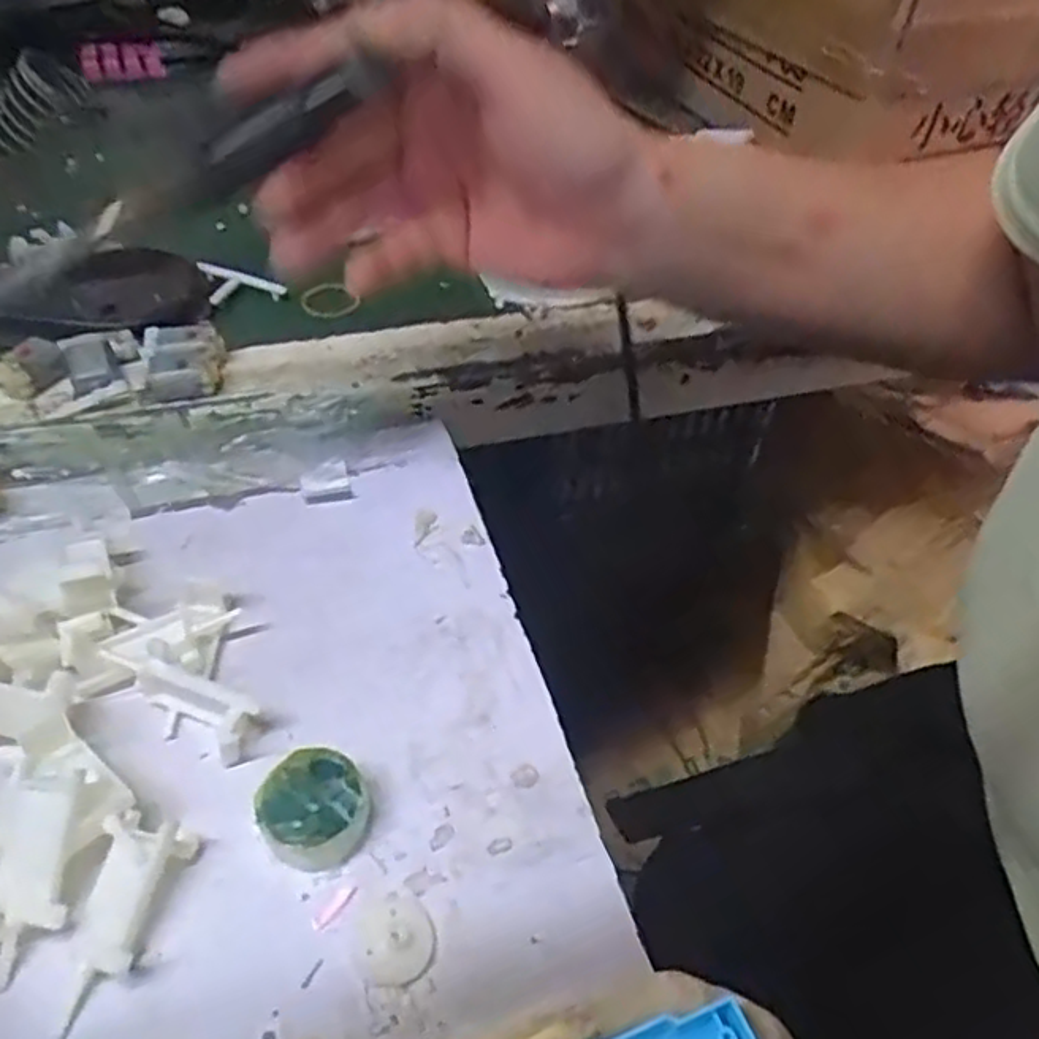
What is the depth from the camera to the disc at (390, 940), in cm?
26.8
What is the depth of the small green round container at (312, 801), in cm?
28.9
